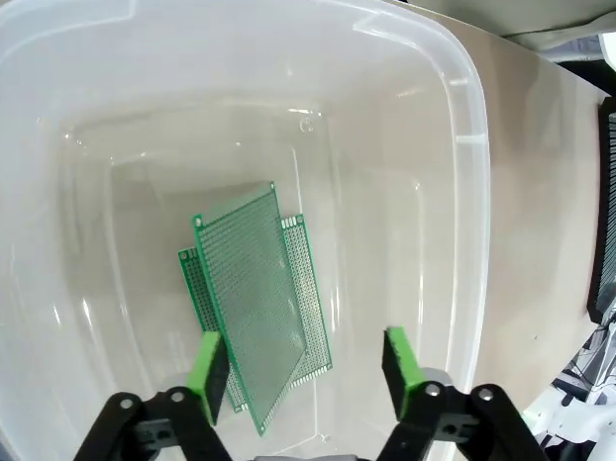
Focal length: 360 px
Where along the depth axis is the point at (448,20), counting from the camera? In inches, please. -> 10.4
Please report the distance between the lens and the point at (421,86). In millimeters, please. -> 151
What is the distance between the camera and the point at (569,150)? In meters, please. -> 0.424
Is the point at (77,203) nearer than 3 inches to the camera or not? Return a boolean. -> False
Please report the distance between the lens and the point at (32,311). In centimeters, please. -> 15.1
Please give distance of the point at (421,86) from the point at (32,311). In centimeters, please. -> 23.2
